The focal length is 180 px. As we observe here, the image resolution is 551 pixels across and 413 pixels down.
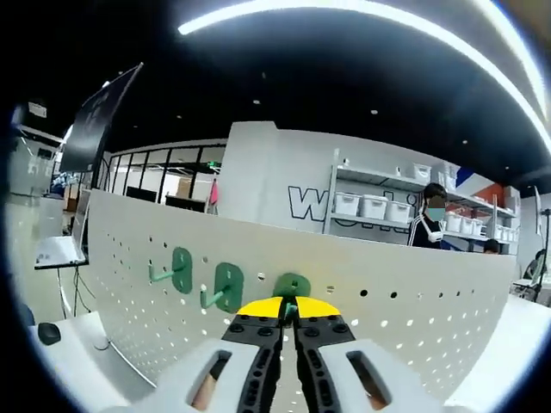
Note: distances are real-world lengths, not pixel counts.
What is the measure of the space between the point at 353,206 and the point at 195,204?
255.6 cm

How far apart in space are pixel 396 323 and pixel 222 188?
2782mm

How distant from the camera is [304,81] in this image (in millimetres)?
1756

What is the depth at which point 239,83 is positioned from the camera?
1.885 meters

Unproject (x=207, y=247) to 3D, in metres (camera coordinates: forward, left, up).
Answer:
(0.136, 0.063, -0.029)

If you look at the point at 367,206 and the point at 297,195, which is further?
the point at 297,195

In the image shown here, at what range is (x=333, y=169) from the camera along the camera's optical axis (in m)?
1.979

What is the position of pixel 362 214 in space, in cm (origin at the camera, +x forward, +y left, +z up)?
(196.6, -88.6, -3.9)

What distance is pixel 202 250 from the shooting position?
0.450ft

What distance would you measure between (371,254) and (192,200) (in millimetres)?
3466

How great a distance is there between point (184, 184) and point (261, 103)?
2.419 m

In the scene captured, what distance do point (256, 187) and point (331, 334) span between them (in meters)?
2.621

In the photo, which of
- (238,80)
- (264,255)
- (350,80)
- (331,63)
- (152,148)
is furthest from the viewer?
(152,148)

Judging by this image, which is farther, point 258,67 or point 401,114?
point 401,114

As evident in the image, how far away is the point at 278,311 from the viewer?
87 millimetres

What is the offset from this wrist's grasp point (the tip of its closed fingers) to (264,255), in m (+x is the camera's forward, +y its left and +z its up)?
(0.000, 0.026, 0.024)

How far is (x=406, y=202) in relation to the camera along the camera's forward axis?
2.349 meters

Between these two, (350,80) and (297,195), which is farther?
(297,195)

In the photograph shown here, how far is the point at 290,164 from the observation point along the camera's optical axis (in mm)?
2706

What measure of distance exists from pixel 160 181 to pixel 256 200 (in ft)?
9.252

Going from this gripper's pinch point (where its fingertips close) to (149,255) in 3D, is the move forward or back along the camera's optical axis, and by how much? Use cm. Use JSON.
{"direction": "forward", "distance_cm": 2.3}

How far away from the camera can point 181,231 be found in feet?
0.467

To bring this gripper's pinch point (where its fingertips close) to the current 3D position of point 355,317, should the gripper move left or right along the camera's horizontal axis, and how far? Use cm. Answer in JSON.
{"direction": "right", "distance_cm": 4.2}

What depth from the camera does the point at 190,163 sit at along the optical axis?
11.515ft

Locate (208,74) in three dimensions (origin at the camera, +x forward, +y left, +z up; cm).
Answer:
(168.5, 98.7, 175.7)

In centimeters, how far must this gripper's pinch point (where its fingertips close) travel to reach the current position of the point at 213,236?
7.8

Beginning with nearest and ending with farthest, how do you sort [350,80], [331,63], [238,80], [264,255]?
[264,255] < [331,63] < [350,80] < [238,80]
